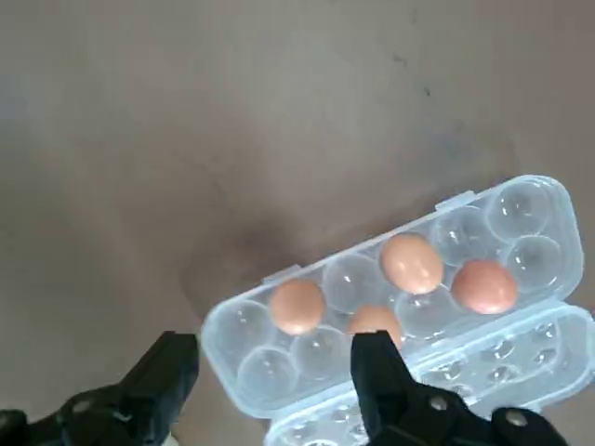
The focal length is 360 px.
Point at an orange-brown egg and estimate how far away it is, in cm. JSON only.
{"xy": [296, 304], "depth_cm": 26.8}
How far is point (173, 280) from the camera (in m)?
0.306
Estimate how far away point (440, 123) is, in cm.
29.0
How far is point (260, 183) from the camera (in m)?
0.292
